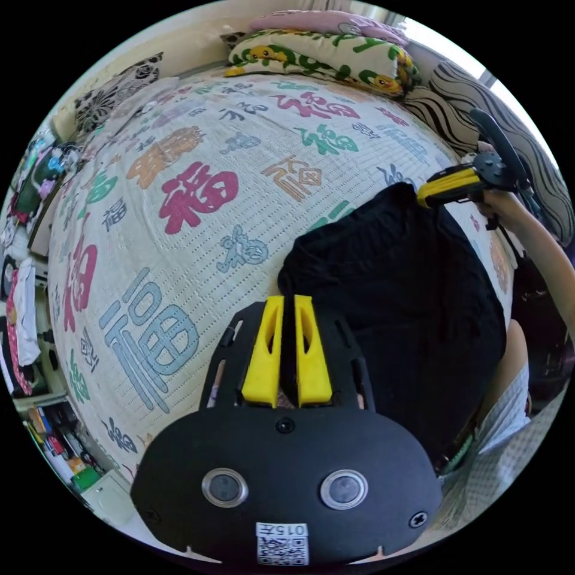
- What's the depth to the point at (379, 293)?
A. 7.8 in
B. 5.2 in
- A
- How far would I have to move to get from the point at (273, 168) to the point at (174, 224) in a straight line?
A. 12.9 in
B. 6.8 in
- B
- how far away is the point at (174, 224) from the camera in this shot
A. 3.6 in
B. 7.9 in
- B
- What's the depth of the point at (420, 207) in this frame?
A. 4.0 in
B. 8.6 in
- B
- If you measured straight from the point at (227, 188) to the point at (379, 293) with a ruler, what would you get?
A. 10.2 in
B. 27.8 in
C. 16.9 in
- A
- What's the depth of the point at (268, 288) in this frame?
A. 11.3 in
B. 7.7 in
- B
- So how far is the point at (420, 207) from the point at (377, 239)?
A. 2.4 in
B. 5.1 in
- B
